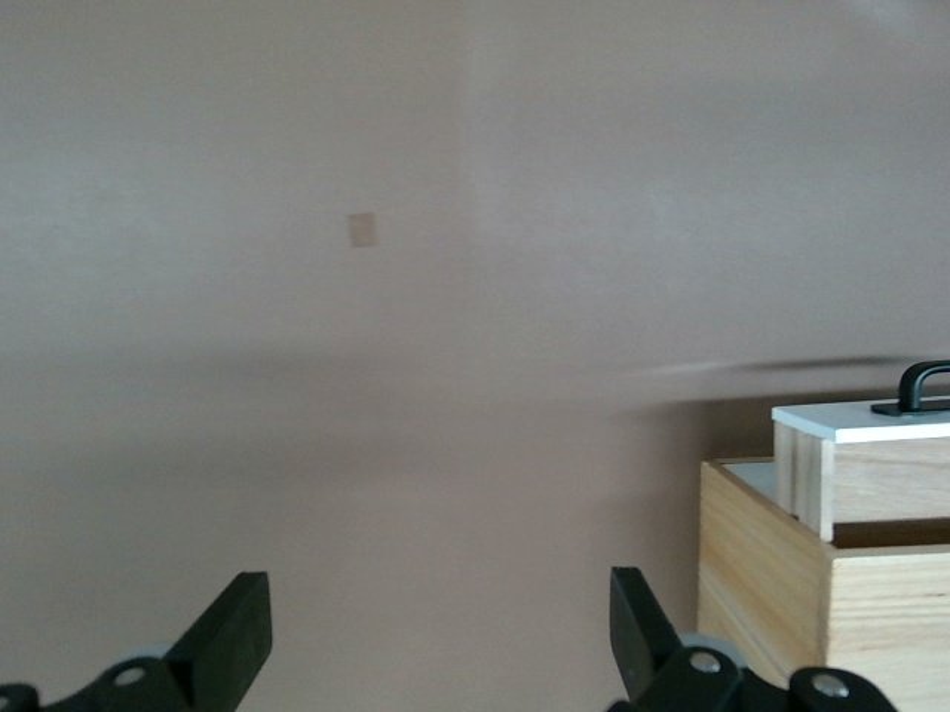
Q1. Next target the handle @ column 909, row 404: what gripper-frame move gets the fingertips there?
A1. Right: 323 mm; up: 10 mm; forward: 254 mm

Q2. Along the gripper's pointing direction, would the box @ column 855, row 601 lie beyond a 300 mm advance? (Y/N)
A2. N

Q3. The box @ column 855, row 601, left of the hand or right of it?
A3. Right

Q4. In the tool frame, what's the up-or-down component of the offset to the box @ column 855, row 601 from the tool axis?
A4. Down: 103 mm

